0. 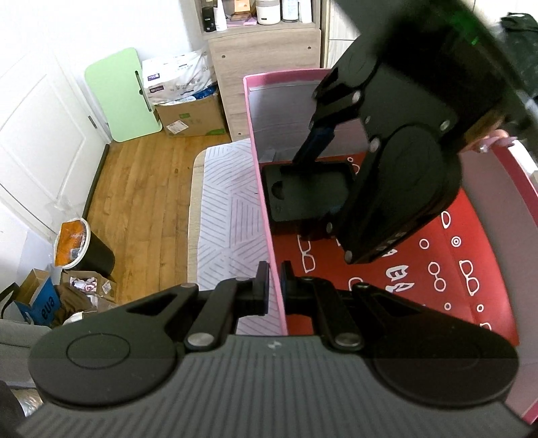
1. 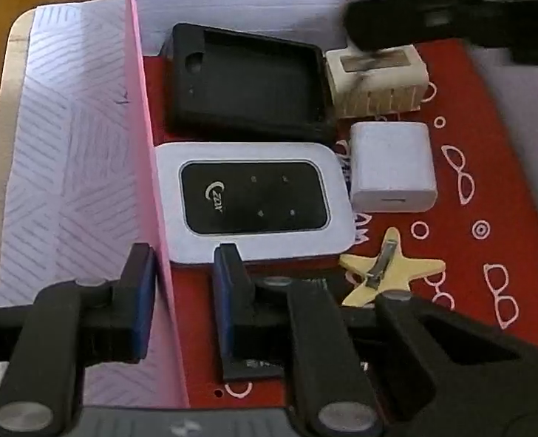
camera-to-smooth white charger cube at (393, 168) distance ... 265 mm.
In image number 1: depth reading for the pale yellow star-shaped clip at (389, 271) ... 257 mm.
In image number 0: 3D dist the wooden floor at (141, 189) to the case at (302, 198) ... 1166 mm.
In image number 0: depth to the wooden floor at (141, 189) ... 1147 mm.
